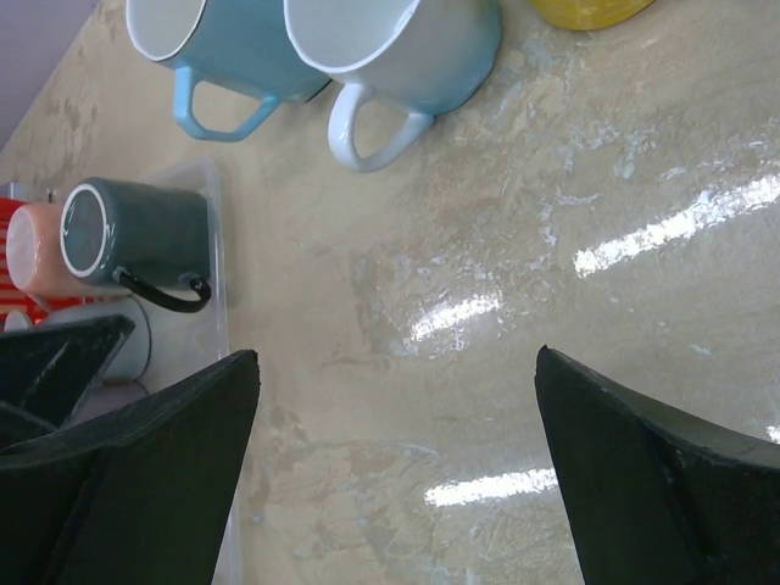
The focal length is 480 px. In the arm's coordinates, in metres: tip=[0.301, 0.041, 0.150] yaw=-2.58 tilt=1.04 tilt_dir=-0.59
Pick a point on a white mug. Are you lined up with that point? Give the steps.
White mug: pixel (418, 55)
Going straight down, the gripper lands at: (539, 339)
Offset right in the image ≈ -0.030 m
Offset up in the image ≈ 0.134 m
Image right, in the arm's axes = (cos(yaw), sin(yaw)) = (cos(-2.58), sin(-2.58)) = (-0.846, -0.533)
Image up, in the arm's axes = (-sin(yaw), cos(yaw)) = (0.533, -0.846)
Move = offset right * image right + offset up * image up = -0.030 * (-0.846, -0.533) + 0.134 * (0.533, -0.846) = (0.097, -0.097) m
Target = tip + move = (0.301, 0.041) + (0.097, -0.097) = (0.398, -0.056) m
Distance to move = sqrt(0.097^2 + (-0.097)^2) = 0.137 m
Lined up (within 0.02 m)? 0.137 >= 0.02, so no
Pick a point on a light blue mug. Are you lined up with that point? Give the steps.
Light blue mug: pixel (226, 43)
Going straight down, the gripper lands at: (539, 339)
Offset right in the image ≈ -0.137 m
Offset up in the image ≈ 0.161 m
Image right, in the arm's axes = (cos(yaw), sin(yaw)) = (cos(-2.58), sin(-2.58)) = (-0.846, -0.533)
Image up, in the arm's axes = (-sin(yaw), cos(yaw)) = (0.533, -0.846)
Move = offset right * image right + offset up * image up = -0.137 * (-0.846, -0.533) + 0.161 * (0.533, -0.846) = (0.202, -0.063) m
Target = tip + move = (0.301, 0.041) + (0.202, -0.063) = (0.503, -0.022) m
Distance to move = sqrt(0.202^2 + (-0.063)^2) = 0.212 m
Lined up (within 0.02 m)? 0.212 >= 0.02, so no
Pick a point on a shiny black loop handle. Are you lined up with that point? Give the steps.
Shiny black loop handle: pixel (123, 277)
Going straight down, the gripper lands at: (539, 339)
Offset right in the image ≈ -0.282 m
Offset up in the image ≈ 0.040 m
Image right, in the arm's axes = (cos(yaw), sin(yaw)) = (cos(-2.58), sin(-2.58)) = (-0.846, -0.533)
Image up, in the arm's axes = (-sin(yaw), cos(yaw)) = (0.533, -0.846)
Move = offset right * image right + offset up * image up = -0.282 * (-0.846, -0.533) + 0.040 * (0.533, -0.846) = (0.260, 0.116) m
Target = tip + move = (0.301, 0.041) + (0.260, 0.116) = (0.561, 0.157) m
Distance to move = sqrt(0.260^2 + 0.116^2) = 0.285 m
Lined up (within 0.02 m)? 0.285 >= 0.02, so no
